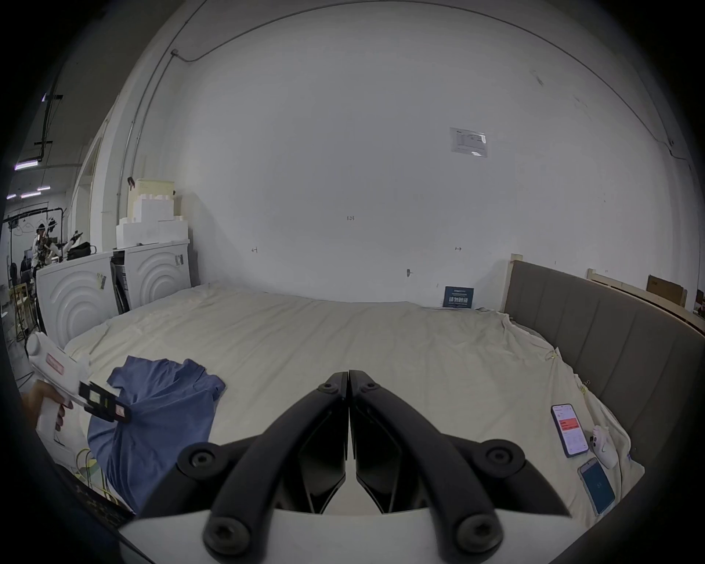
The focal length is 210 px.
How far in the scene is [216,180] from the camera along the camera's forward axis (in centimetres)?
122.3

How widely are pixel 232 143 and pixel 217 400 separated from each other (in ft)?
5.253

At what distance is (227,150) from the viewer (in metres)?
1.157

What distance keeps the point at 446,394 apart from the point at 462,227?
0.901 meters

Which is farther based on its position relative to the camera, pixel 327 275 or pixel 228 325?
pixel 327 275

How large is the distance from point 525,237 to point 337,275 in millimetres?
1165

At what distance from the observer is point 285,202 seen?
116.9 centimetres

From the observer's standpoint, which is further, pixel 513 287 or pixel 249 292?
pixel 249 292

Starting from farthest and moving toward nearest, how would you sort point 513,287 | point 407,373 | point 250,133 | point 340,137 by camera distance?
point 250,133 → point 340,137 → point 513,287 → point 407,373

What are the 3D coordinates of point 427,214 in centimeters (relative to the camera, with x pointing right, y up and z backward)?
(40.1, 36.7, -104.3)

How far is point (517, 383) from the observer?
1.358 ft

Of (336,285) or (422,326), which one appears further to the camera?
(336,285)

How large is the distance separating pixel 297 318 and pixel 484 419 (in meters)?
0.762

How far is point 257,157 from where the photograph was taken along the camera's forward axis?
1.133m

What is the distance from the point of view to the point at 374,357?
24.06 inches

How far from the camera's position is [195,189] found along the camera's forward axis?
4.188 feet

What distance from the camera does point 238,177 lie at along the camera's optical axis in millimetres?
1188

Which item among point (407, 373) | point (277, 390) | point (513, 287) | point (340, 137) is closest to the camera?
point (277, 390)

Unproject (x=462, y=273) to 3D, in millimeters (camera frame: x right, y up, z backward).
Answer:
(617, 50, -1071)

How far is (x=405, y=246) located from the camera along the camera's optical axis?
1100 mm

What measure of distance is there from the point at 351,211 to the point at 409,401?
3.187 feet

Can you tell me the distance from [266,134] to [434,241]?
4.172 feet

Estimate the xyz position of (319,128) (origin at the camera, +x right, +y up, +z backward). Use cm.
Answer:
(-20.3, 93.3, -102.9)
